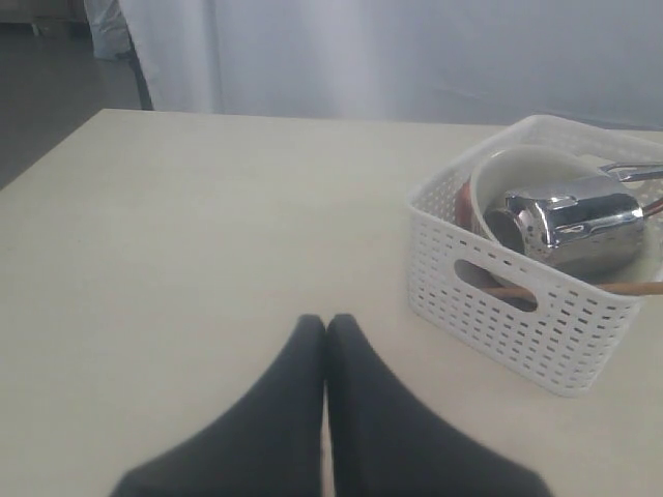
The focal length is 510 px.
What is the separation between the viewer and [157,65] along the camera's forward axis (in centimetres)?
89.9

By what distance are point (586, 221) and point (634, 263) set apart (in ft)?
0.147

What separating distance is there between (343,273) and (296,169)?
0.695ft

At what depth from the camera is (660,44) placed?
86.9 cm

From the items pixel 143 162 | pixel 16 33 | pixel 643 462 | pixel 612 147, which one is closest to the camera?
pixel 643 462

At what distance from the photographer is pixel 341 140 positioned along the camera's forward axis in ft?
2.257

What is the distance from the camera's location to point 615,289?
0.274 metres

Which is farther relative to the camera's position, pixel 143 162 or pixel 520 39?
pixel 520 39

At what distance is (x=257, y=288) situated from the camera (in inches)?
16.70

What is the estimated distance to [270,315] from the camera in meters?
0.397

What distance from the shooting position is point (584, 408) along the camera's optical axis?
322mm

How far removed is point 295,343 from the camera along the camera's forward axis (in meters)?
0.101

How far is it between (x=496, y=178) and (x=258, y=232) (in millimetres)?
235

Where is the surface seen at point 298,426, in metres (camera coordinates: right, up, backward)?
(-0.004, -0.027, -0.069)

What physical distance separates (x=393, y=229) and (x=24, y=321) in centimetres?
32.1

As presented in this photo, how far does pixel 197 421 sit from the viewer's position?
316 mm

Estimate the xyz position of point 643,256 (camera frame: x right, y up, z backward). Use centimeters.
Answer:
(20.0, -2.0, -32.8)

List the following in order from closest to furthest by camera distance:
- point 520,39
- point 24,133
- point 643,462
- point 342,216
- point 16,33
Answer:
point 643,462
point 342,216
point 520,39
point 24,133
point 16,33

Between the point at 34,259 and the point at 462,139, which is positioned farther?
the point at 462,139

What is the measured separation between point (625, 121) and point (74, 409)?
0.993 m

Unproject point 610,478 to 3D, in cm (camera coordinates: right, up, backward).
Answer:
(15.4, -13.9, -28.2)

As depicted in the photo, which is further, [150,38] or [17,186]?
[150,38]

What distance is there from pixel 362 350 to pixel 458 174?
1.005 ft
